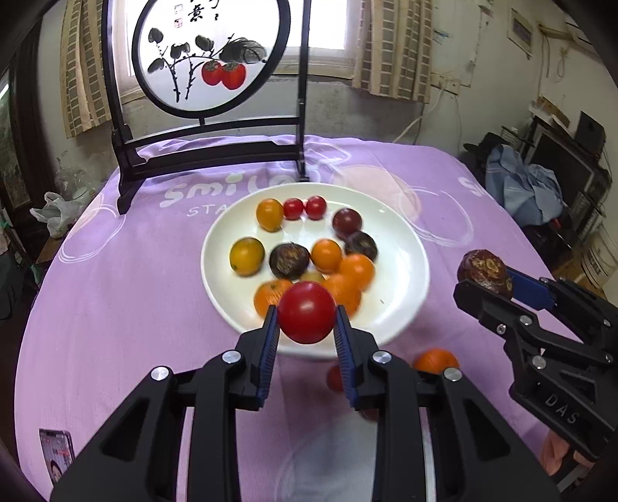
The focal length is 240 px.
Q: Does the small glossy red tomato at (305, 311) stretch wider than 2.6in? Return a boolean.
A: False
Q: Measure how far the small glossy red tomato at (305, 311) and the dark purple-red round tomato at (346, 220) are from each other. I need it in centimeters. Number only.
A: 19.8
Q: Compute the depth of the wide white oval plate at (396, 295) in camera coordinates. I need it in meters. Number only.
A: 0.246
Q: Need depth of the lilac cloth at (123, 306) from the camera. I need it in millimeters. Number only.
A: 218
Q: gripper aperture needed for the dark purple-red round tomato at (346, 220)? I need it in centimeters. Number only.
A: 3.8
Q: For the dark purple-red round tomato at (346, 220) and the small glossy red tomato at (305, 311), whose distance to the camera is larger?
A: dark purple-red round tomato
